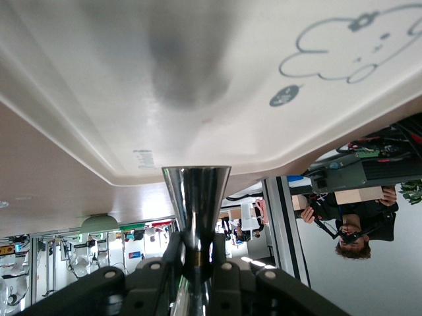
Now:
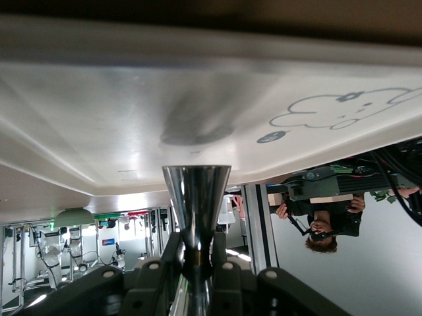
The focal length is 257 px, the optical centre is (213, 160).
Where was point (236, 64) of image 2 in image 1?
out of view
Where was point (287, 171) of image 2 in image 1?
[308, 150]
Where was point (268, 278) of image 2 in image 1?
on the gripper
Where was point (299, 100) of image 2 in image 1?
[307, 28]
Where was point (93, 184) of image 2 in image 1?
[111, 171]
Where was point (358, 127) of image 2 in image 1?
[378, 79]
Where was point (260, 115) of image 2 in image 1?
[267, 56]
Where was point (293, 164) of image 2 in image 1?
[312, 141]
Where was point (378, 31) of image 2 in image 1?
out of view
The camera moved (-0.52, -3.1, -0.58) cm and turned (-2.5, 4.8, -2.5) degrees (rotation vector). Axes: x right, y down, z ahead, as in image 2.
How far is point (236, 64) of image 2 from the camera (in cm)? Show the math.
In image 1: out of view, so can't triangulate
Depth ≈ 6.8 cm
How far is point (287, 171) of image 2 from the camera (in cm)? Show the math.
In image 1: (308, 150)
Lens distortion: small
Corrected for the turn = (308, 150) rotated by (2.5, -4.8, 2.5) degrees = (285, 143)
Parallax in y = 143 - 171 = -28 px
Pixels from centre = 143 - 160 = -17 px
Depth = (focal length * move down - pixels from centre * move ahead) / parallax = (257 * (-3.1) - (-17) * (-0.58)) / (-28) = (-796.7 - 9.86) / (-28) = -806.56 / (-28) = 28.8 cm
